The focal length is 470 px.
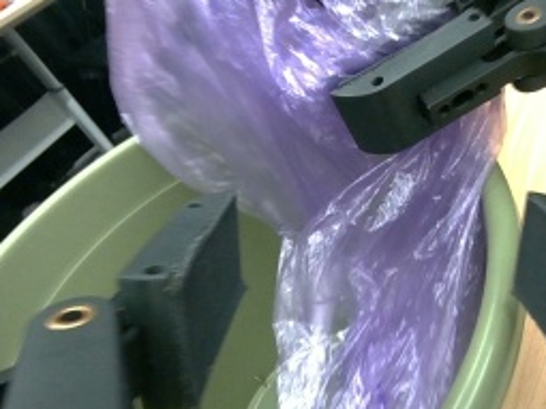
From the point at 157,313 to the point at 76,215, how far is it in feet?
0.60

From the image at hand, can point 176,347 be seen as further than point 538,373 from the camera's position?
No

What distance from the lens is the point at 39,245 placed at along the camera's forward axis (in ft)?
0.75

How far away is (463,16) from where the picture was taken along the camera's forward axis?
11.3cm

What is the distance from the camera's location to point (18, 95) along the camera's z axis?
77.85 inches

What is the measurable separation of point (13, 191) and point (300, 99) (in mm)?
2196

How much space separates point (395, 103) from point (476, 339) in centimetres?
5.9

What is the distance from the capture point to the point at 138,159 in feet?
0.81

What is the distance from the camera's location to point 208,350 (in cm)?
8.3

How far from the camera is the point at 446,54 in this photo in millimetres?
107

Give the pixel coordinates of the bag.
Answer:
[210,91]

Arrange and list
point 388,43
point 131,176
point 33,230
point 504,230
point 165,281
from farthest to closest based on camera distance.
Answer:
1. point 131,176
2. point 33,230
3. point 388,43
4. point 504,230
5. point 165,281

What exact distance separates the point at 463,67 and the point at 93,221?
0.637 feet

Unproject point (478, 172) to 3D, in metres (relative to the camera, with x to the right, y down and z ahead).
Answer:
(0.060, -0.010, 0.130)

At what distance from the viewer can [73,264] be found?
23.8 cm

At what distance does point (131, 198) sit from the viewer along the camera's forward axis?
25.2cm

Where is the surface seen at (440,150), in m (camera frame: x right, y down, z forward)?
(0.050, -0.016, 0.135)

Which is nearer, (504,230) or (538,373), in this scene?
(504,230)
